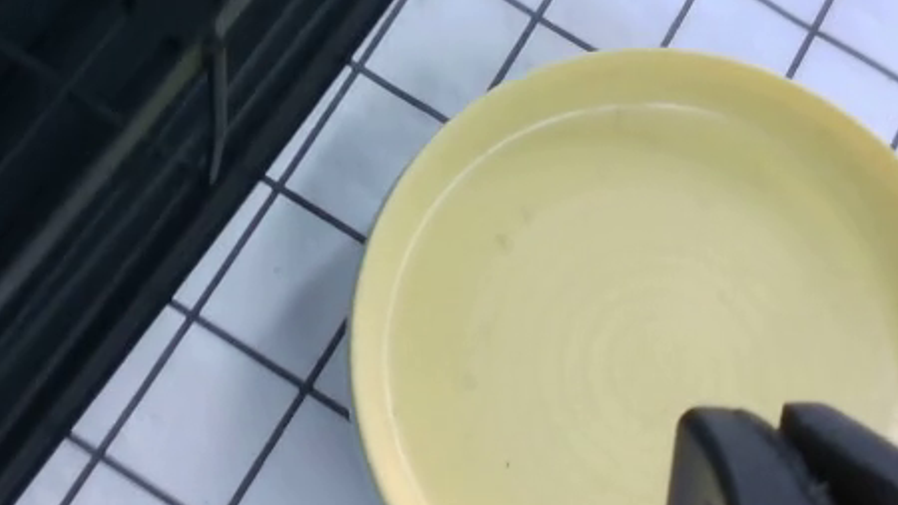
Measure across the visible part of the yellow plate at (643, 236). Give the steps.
True size ≈ 17.5 cm
Edges: (387, 504), (893, 154)
Size in pixels = √((893 - 387)² + (504 - 154)²) = 615 px
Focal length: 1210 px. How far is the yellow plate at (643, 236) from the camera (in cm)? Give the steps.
Distance from the camera = focal length · true size / size in pixels = 1210 · 17.5 / 615 = 34.4 cm
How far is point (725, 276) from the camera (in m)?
0.36
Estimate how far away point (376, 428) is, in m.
0.33
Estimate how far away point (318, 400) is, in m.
0.35
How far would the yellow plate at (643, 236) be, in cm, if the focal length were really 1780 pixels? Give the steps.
Distance from the camera = focal length · true size / size in pixels = 1780 · 17.5 / 615 = 50.7 cm
